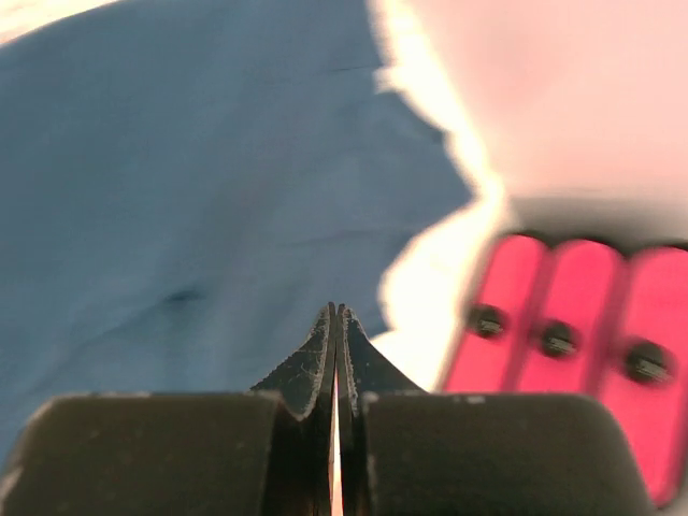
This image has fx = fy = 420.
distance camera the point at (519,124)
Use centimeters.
34.3

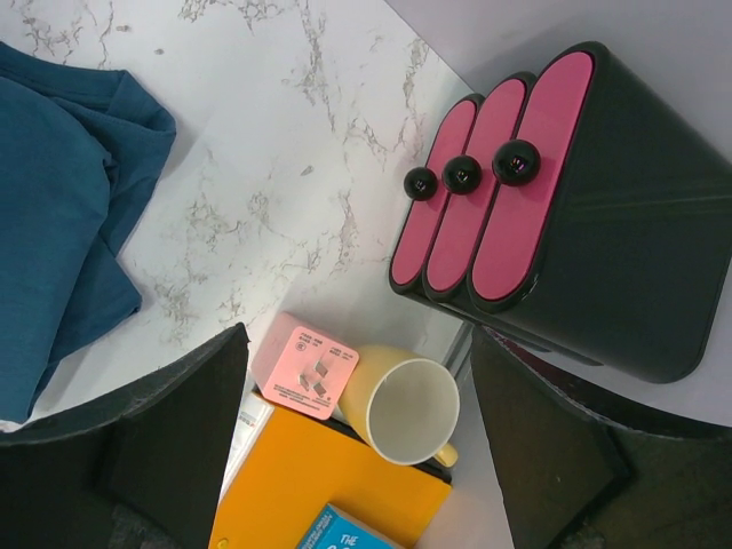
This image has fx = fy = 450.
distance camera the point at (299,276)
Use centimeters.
39.5

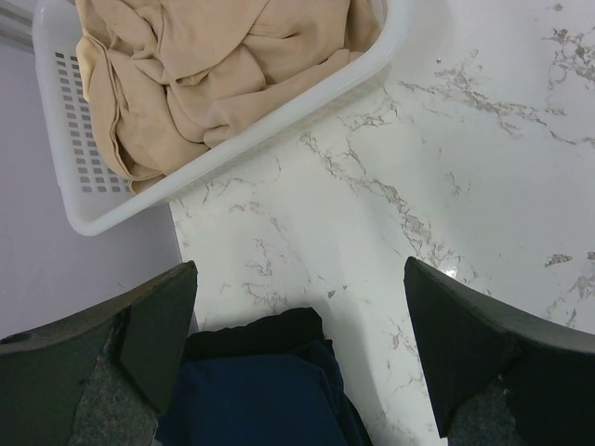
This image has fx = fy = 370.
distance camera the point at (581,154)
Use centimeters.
23.9

